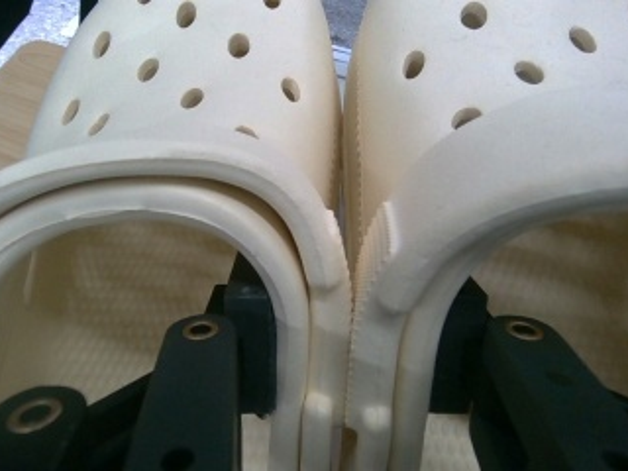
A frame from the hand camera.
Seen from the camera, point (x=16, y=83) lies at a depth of 19.4 in.
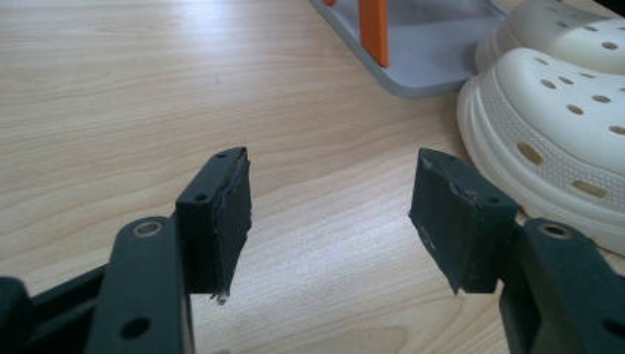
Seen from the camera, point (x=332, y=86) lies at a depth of 10.5 in.
